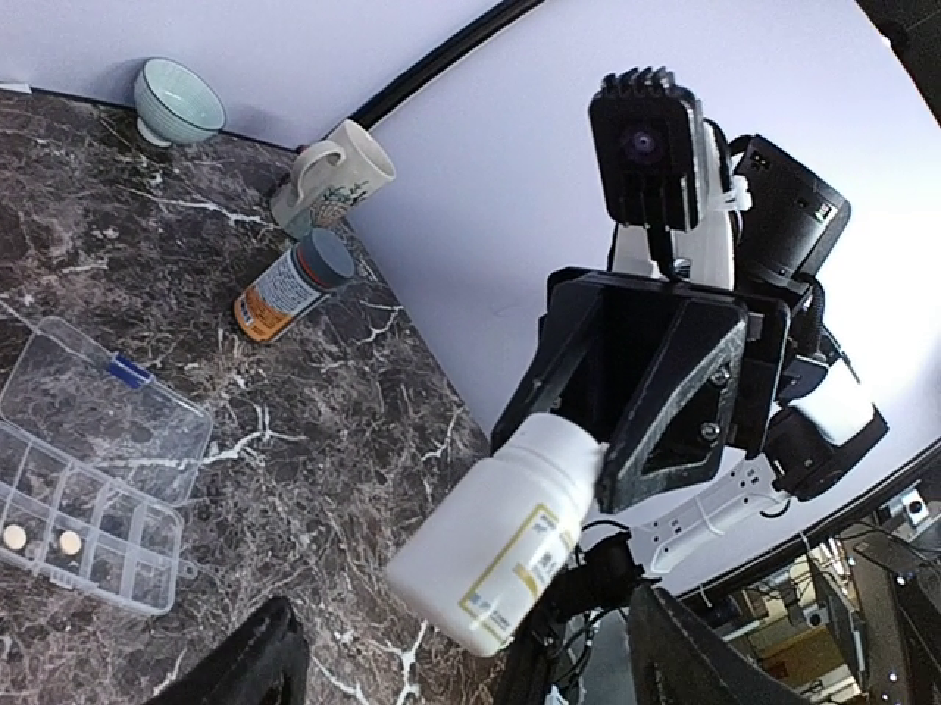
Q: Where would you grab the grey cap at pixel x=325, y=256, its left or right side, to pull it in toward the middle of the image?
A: right
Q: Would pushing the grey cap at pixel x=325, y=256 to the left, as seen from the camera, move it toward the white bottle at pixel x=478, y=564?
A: no
